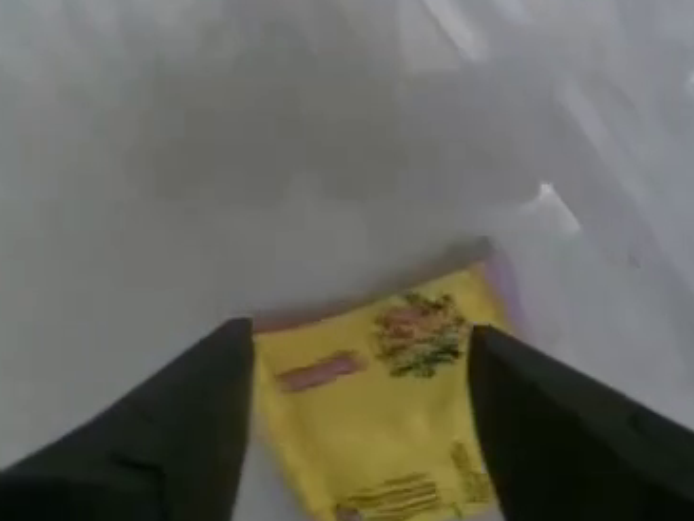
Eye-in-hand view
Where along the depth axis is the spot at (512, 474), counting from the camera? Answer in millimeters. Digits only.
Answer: 90
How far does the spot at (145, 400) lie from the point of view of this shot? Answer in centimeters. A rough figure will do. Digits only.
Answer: 7
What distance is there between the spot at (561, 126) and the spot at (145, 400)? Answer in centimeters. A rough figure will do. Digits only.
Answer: 12
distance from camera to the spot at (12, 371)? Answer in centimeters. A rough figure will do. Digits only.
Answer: 17
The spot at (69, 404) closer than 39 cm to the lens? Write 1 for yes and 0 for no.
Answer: 1
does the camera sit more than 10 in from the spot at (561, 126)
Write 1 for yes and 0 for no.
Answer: 0
